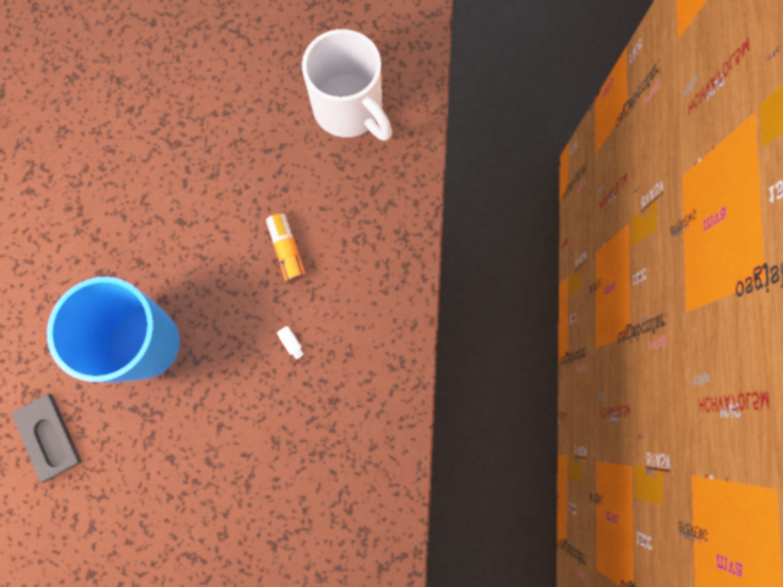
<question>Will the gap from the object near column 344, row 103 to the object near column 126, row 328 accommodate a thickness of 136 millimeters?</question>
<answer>yes</answer>
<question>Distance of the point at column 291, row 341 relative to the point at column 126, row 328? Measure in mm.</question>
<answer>172 millimeters</answer>
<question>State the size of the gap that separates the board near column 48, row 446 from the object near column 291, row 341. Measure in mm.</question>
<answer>230 millimeters</answer>
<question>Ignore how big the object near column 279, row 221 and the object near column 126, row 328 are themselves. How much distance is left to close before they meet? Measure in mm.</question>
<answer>121 millimeters</answer>
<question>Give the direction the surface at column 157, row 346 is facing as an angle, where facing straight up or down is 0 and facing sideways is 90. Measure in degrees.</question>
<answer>87°</answer>
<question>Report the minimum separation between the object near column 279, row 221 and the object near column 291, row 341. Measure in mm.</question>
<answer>47 millimeters</answer>
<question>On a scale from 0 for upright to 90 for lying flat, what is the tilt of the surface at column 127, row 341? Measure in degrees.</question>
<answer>90°</answer>
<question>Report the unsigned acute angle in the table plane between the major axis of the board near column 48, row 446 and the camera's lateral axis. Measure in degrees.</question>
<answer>61°</answer>
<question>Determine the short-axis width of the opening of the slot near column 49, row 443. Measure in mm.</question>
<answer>20 millimeters</answer>
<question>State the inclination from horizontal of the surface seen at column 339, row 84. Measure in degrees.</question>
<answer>0°</answer>
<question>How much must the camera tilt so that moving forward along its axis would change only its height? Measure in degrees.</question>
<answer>12°</answer>
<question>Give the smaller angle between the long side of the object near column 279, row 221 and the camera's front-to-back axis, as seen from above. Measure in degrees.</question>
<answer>18°</answer>
